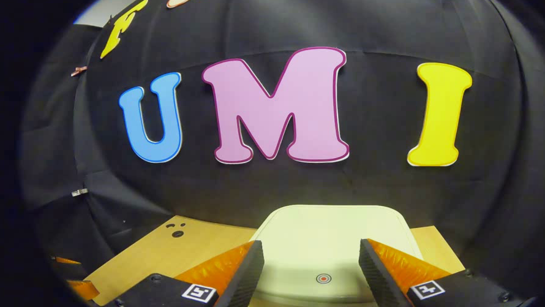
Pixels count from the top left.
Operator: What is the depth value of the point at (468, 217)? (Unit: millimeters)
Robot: 382 millimeters
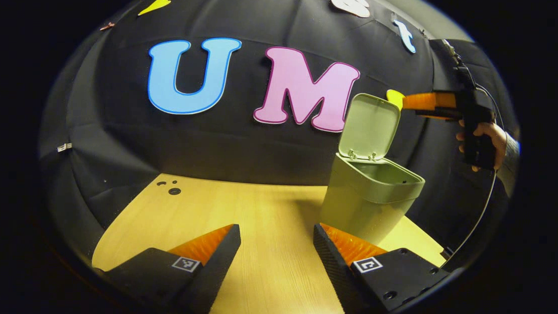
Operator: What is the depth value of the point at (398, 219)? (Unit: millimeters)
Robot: 314 millimeters
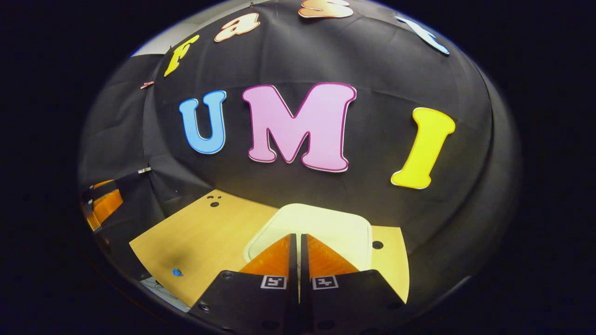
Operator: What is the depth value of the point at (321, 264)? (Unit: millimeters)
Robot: 87 millimeters
